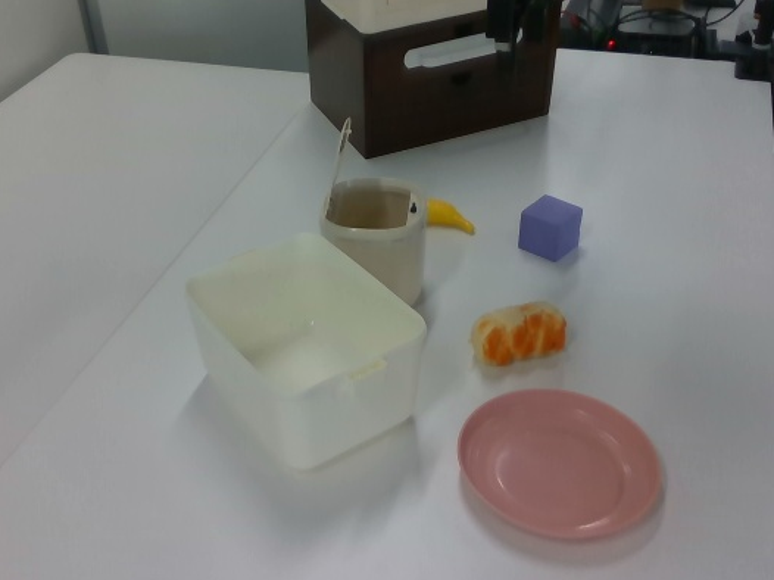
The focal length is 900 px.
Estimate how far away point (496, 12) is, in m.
0.98
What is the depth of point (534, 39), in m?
1.09
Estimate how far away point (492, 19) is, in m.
0.99
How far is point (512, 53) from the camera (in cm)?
102.0
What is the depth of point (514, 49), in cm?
101.6
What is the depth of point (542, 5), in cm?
106.3
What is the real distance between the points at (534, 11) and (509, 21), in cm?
11.6
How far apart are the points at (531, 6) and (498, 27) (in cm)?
9.6
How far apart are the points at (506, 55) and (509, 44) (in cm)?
1.2
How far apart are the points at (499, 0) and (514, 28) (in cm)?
4.2
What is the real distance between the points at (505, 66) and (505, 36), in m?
0.05
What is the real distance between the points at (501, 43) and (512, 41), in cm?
1.3
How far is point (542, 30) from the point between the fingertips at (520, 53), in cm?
4.7
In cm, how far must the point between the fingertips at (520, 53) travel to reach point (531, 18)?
5.1
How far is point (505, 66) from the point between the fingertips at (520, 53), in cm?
5.5
